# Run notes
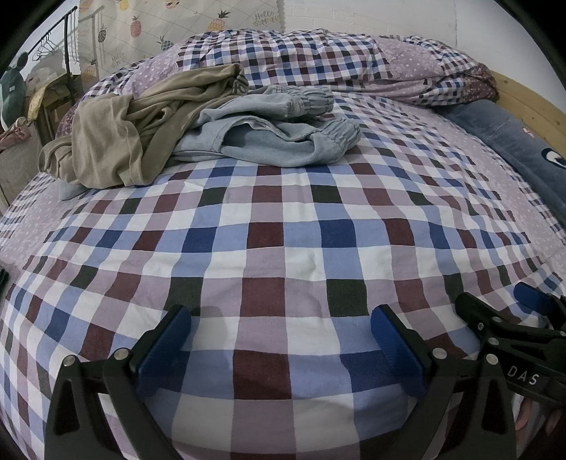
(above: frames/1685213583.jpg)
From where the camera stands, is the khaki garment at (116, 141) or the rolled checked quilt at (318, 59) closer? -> Should be the khaki garment.
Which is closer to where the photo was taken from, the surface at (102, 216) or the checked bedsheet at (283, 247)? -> The checked bedsheet at (283, 247) sits closer.
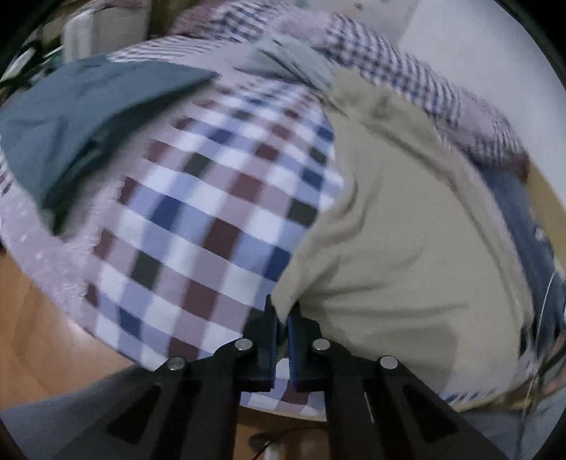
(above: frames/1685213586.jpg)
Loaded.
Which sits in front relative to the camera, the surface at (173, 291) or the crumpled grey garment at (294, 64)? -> The surface at (173, 291) is in front.
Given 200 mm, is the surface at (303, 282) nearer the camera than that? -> Yes.
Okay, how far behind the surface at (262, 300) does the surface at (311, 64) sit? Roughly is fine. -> I'd say 215 mm.
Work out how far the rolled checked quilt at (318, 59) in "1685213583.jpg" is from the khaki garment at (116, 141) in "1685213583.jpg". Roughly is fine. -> roughly 588 mm
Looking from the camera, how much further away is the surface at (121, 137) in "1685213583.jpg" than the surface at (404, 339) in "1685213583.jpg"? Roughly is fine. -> Roughly 112 mm.
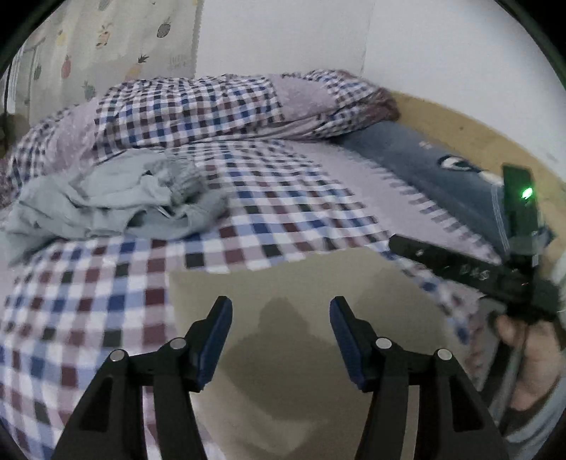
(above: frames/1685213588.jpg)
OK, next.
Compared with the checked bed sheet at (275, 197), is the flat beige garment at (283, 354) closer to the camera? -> Yes.
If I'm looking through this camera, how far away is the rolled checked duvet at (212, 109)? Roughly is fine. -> The depth is 580 mm.
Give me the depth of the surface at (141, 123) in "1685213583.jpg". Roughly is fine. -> It's about 200 mm away.
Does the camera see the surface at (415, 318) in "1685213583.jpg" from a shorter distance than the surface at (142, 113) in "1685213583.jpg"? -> Yes.
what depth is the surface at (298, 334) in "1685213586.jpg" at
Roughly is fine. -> About 88 mm from the camera.
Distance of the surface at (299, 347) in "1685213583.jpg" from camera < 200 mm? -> Yes.
